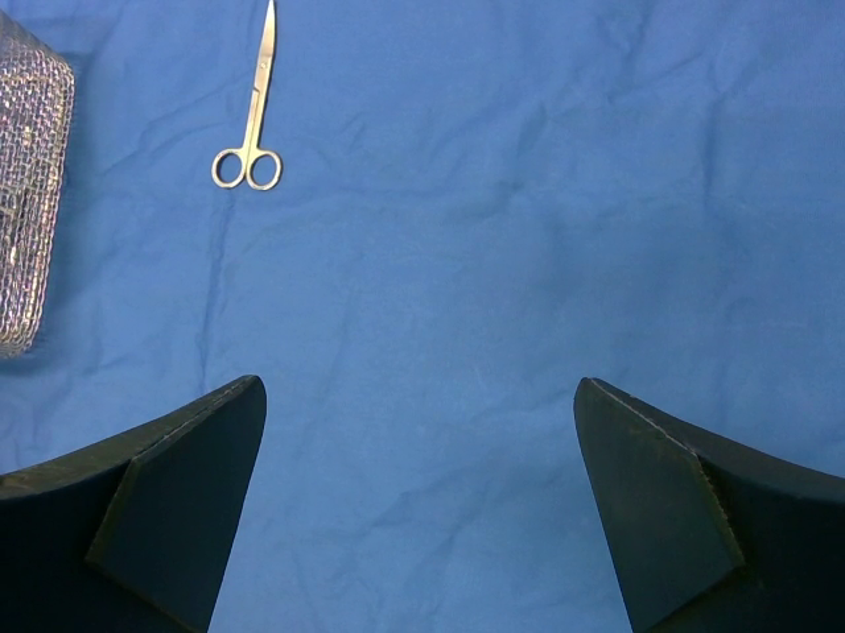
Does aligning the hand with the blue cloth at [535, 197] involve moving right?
yes

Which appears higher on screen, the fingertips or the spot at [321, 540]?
the fingertips

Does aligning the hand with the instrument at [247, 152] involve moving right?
no

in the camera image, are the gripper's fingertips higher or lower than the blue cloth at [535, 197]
lower

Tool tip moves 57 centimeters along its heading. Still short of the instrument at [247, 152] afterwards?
no

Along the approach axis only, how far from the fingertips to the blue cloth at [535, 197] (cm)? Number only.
16.6

